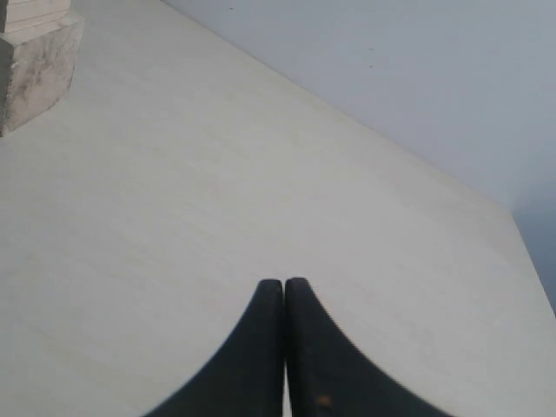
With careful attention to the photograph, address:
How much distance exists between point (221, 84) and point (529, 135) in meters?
0.441

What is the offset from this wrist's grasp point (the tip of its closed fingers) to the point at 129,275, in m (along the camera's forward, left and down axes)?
(0.169, 0.101, 0.022)

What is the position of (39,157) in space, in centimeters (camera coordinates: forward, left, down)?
(31.9, 17.5, -2.5)

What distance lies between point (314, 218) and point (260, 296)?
1.094 ft

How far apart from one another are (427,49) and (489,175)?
0.764 feet

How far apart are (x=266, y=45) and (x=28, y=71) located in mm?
372

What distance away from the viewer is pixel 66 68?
34.2cm

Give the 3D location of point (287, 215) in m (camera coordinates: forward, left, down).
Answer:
(0.416, -0.010, 0.022)

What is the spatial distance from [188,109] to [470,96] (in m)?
0.391

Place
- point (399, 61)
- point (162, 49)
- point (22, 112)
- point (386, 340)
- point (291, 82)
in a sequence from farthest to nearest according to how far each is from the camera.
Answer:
point (291, 82), point (399, 61), point (162, 49), point (386, 340), point (22, 112)

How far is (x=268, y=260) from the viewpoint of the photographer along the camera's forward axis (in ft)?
1.186

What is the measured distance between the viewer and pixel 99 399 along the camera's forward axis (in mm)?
231

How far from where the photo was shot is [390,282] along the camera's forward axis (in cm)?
42.3

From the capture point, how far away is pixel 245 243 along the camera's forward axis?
14.25 inches

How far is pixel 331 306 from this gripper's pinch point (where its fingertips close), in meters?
0.254

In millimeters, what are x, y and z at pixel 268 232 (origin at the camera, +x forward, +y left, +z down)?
(386, 7, 36)

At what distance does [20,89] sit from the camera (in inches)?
11.60

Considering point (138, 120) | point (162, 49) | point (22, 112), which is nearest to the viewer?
point (22, 112)

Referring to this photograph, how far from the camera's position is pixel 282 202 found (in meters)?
0.427

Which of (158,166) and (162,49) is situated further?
(162,49)

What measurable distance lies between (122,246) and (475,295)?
1.268 ft

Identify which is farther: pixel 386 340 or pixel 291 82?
pixel 291 82

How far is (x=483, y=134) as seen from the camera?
630mm

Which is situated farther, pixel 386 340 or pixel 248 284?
pixel 386 340

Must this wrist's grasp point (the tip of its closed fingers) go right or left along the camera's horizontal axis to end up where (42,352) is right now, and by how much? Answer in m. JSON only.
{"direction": "left", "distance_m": 0.128}

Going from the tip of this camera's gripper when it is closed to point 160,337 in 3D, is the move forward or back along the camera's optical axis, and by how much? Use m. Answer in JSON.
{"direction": "forward", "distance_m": 0.151}

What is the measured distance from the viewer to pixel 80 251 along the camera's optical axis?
0.931 ft
